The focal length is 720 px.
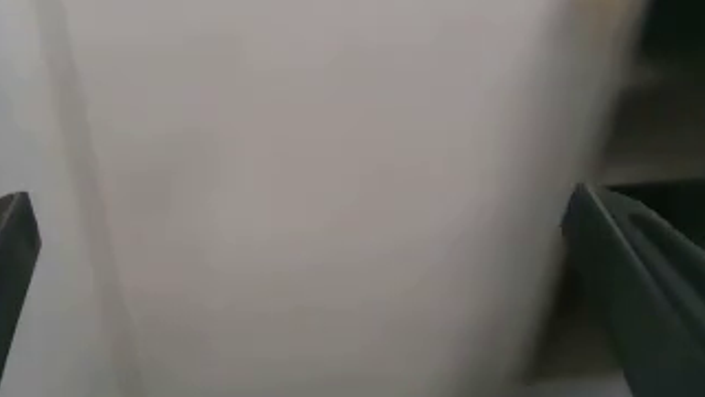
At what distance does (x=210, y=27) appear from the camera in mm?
561

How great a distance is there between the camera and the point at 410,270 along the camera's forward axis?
0.773 m

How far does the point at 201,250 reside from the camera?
2.275ft

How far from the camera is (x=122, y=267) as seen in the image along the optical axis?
68.4 centimetres

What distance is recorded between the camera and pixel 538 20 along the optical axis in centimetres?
62.5

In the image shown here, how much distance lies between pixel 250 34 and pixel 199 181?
0.482ft

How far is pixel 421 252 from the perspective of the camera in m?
0.760

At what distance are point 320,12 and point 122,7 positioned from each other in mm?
152

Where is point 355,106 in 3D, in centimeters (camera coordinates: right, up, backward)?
(0.0, 7.8, -63.5)

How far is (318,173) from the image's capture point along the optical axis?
0.669 meters

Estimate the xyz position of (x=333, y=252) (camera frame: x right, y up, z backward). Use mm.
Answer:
(-21, -55, -733)

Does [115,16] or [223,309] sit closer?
[115,16]

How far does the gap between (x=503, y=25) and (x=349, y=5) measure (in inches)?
5.23

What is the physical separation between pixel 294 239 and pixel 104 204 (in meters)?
0.187

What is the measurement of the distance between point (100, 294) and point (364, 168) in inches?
11.40

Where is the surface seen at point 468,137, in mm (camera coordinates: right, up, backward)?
(102, 54, -683)

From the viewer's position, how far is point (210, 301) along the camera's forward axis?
2.420 feet

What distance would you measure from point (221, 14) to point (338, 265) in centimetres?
29.6

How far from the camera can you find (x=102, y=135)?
593 millimetres
